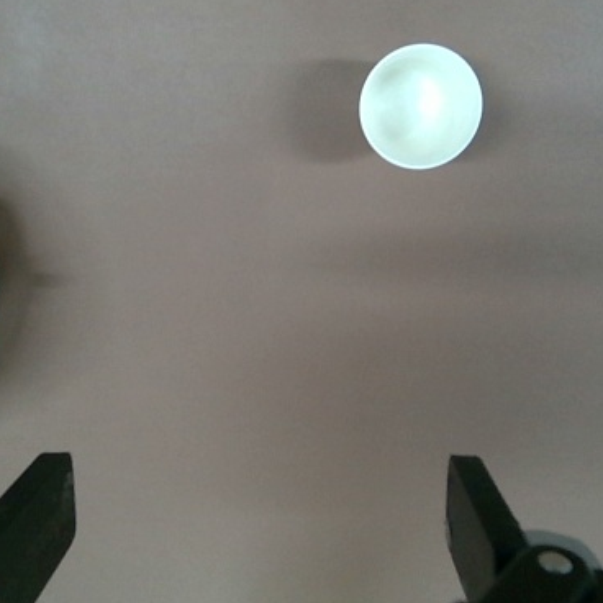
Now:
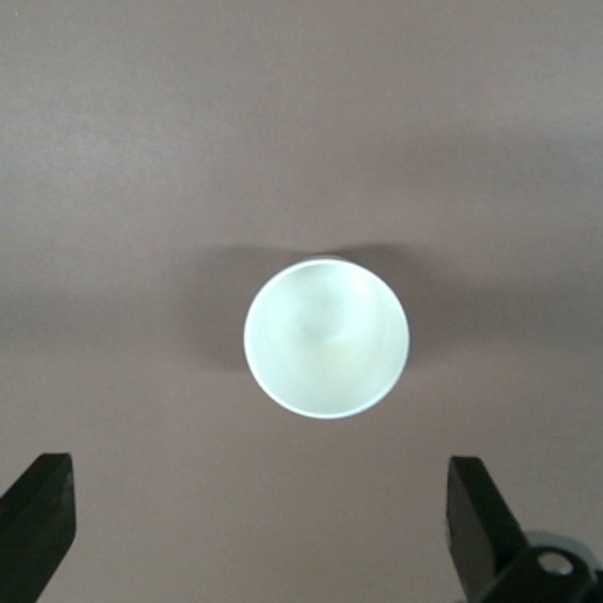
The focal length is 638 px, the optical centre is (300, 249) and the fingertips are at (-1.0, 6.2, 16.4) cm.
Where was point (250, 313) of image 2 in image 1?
[364, 88]
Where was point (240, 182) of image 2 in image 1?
[337, 4]
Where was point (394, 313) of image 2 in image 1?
[470, 89]
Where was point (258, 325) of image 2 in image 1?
[368, 98]
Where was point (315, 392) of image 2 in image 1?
[406, 152]
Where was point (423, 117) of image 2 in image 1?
out of view
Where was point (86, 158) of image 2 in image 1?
out of view
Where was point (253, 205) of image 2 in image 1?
[347, 23]
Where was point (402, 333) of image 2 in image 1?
[476, 104]
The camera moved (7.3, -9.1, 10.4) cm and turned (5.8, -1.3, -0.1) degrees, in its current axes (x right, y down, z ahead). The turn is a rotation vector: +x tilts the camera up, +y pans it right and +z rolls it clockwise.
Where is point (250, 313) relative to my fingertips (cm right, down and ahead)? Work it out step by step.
In image 1: (364, 88)
Lens distortion: small
Without the rotation = (364, 88) rotated by (-5.8, 1.3, 0.1) degrees = (377, 155)
Disparity in y = 155 − 313 = -158 px
Pixels from centre = 155 − 249 = -94 px
Depth = (focal length × move down − pixels from centre × move ahead) ÷ disparity = (638 × (-9.1) − (-94) × 10.4) ÷ (-158) = (-5805.8 − (-977.6)) ÷ (-158) = -4828.2 ÷ (-158) = 30.6 cm
Right of the camera = (x − centre x) × depth ÷ focal length = (250 − 300) × 30.6 ÷ 638 = -2.4 cm
Down from the camera = (y − centre y) × depth ÷ focal length = (313 − 249) × 30.6 ÷ 638 = 3.1 cm
Offset = (right, down, depth) − fingertips = (-2.4, 3.1, 30.6) − (-1.0, 6.2, 16.4) = (-1.4, -3.1, 14.2) cm
Would closing now pinch that exact spot? no
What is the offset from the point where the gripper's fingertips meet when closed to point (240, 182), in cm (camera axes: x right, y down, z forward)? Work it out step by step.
In image 1: (337, 4)
Lens distortion: small
Without the rotation = (337, 4) rotated by (-5.8, 1.3, 0.1) degrees = (350, 75)
Disparity in x = 350 − 240 = 110 px
Pixels from centre = 350 − 300 = 50 px
Depth = (focal length × move right − pixels from centre × move ahead) ÷ disparity = (638 × 7.3 − 50 × 10.4) ÷ 110 = (4657.4 − 520) ÷ 110 = 4137.4 ÷ 110 = 37.6 cm
Right of the camera = (x − centre x) × depth ÷ focal length = (240 − 300) × 37.6 ÷ 638 = -3.5 cm
Down from the camera = (y − centre y) × depth ÷ focal length = (182 − 249) × 37.6 ÷ 638 = -3.9 cm
Offset = (right, down, depth) − fingertips = (-3.5, -3.9, 37.6) − (-1.0, 6.2, 16.4) = (-2.5, -10.1, 21.2) cm
Would closing now pinch that exact spot? no
